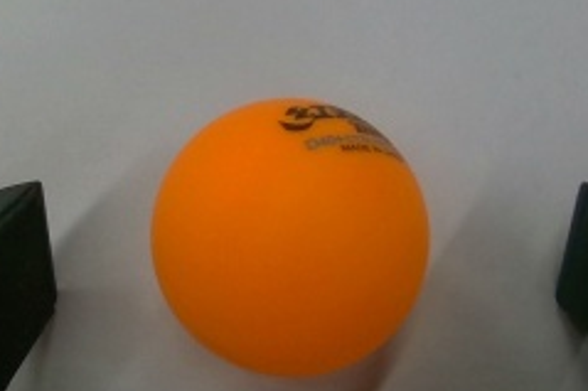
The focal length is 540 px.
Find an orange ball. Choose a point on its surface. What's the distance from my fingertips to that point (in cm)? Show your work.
Where the fingertips would meet: at (296, 206), depth: about 11.2 cm
Orange ball: at (291, 237), depth: about 6.5 cm
Forward = object depth - fingertip depth = 6.5 - 11.2 = -4.7 cm
Right of the fingertips: about -0.5 cm
Down from the fingertips: about 0.3 cm
Straight-line distance = sqrt(forward^2 + right^2 + down^2) = sqrt((-4.7)^2 + (-0.5)^2 + 0.3^2) = 4.7 cm
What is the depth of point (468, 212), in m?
0.10
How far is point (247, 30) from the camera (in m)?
0.12
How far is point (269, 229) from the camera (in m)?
0.07
